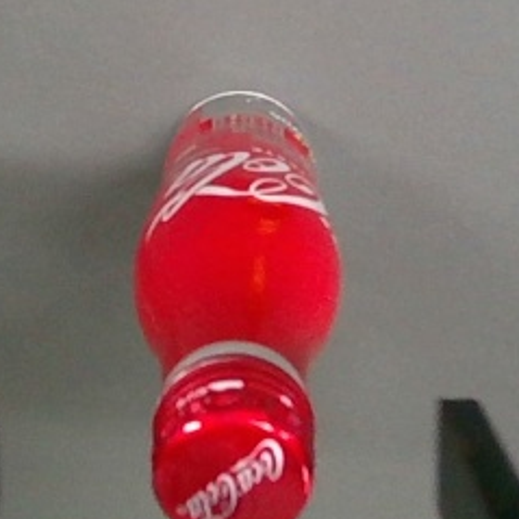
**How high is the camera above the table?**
30.0 centimeters

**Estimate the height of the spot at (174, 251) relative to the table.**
12.5 centimeters

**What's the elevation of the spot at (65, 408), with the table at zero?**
0.0 centimeters

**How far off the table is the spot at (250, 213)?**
12.0 centimeters

